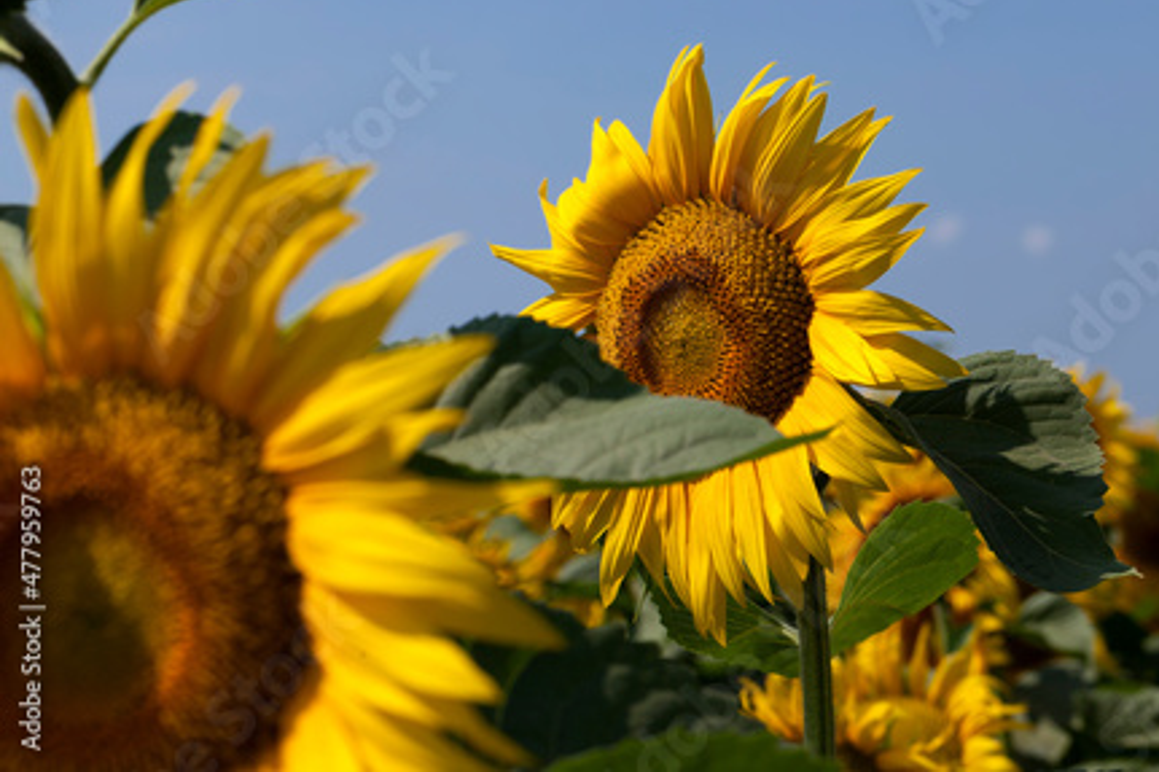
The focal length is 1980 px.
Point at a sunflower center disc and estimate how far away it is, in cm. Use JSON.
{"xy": [708, 310], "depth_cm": 94.4}
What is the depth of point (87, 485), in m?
0.584
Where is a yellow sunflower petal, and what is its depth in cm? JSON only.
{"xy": [361, 394], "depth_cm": 55.0}
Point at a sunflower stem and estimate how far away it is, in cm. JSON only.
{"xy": [816, 665], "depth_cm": 82.2}
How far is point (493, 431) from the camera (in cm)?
59.6
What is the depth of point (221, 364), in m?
0.573
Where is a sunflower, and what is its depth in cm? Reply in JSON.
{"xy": [738, 321], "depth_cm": 93.0}
